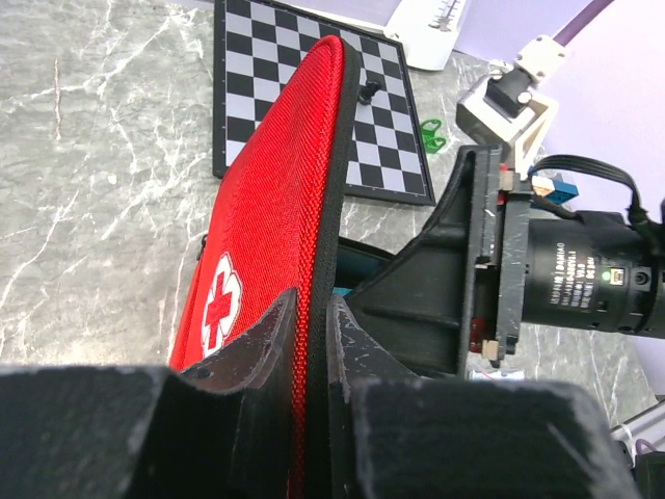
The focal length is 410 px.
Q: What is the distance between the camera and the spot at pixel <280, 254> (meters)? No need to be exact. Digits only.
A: 0.15
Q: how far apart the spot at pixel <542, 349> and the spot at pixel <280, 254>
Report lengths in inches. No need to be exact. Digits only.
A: 23
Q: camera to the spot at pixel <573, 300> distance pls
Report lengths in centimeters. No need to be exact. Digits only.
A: 19
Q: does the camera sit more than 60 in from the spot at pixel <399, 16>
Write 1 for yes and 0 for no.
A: 0
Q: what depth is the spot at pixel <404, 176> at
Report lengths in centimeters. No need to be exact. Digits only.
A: 58
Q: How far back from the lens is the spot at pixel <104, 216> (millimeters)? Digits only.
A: 411
